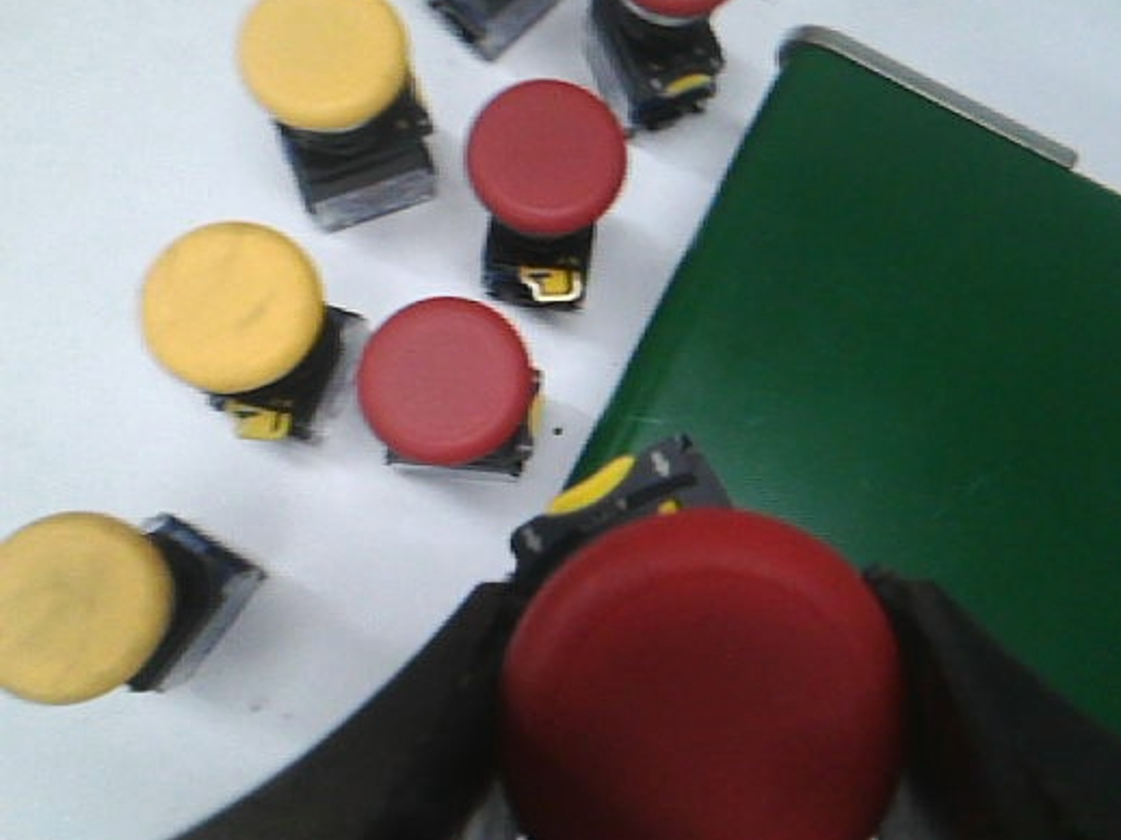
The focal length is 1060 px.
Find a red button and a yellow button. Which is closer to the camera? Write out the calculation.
Red button: at (704, 683), depth: about 9.9 cm
Yellow button: at (83, 576), depth: about 21.6 cm
Compare the depths: 9.9 < 21.6
Answer: red button
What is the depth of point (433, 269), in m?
0.32
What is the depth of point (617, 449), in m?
0.24
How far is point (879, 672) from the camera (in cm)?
10.3
